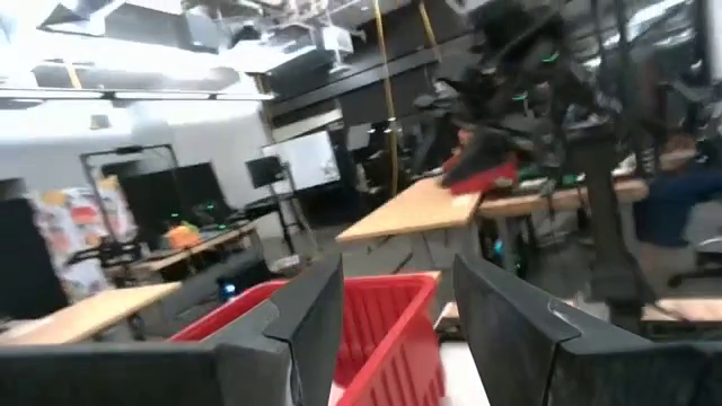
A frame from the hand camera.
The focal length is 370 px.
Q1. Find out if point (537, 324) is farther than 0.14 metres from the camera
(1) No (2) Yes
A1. 1

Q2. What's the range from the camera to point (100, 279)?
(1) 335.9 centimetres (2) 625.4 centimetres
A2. 1

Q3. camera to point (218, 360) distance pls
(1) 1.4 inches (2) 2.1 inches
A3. 1

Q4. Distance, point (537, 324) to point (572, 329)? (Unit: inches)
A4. 0.2 inches

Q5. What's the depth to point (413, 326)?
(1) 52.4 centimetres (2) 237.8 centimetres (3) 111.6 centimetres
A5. 1

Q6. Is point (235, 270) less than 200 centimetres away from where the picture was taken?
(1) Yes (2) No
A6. 2

